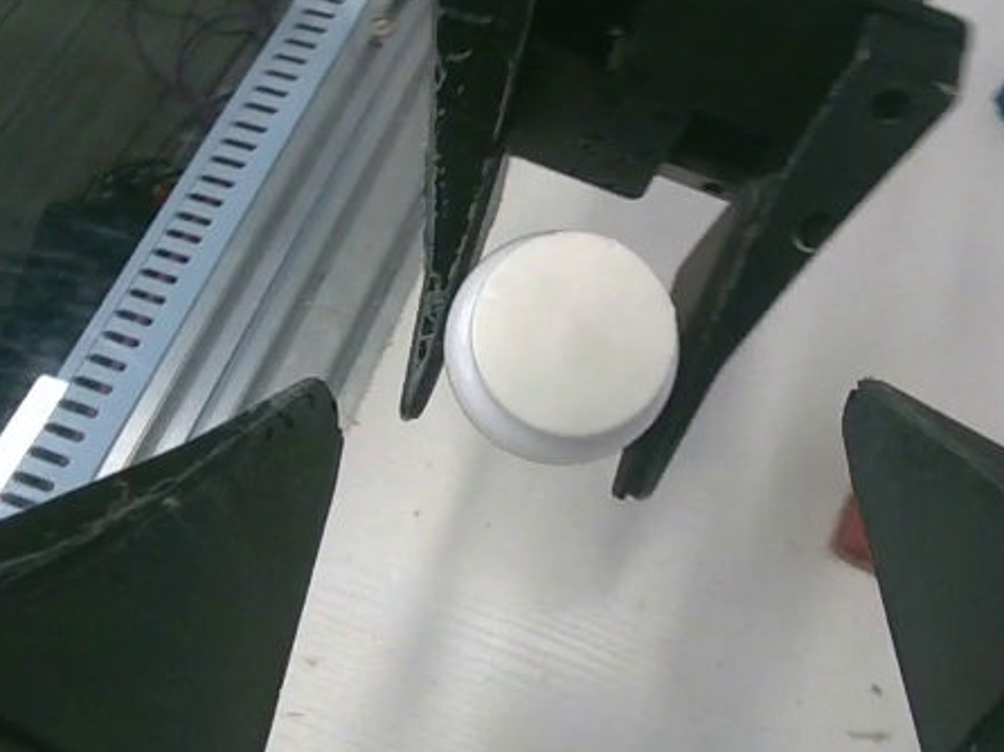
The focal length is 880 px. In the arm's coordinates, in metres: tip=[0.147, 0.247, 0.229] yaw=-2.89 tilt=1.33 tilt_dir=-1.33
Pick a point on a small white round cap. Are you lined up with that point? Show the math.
Small white round cap: at (561, 336)
Spot straight below the gripper: (591, 425)
Error right in the picture ≈ -0.006 m
Error up in the picture ≈ 0.015 m
Picture right, in the arm's axes = (cos(yaw), sin(yaw)) = (cos(-2.89), sin(-2.89)) = (-0.969, -0.249)
Picture up, in the arm's axes = (-sin(yaw), cos(yaw)) = (0.249, -0.969)
Move = error right · picture right + error up · picture up = -0.006 · (-0.969, -0.249) + 0.015 · (0.249, -0.969) = (0.010, -0.013) m
Goal = tip + move = (0.147, 0.247) + (0.010, -0.013) = (0.157, 0.234) m
Length of the move = √(0.010² + (-0.013)²) = 0.016 m
Lined up (within 0.02 m)? 0.016 < 0.02, so yes
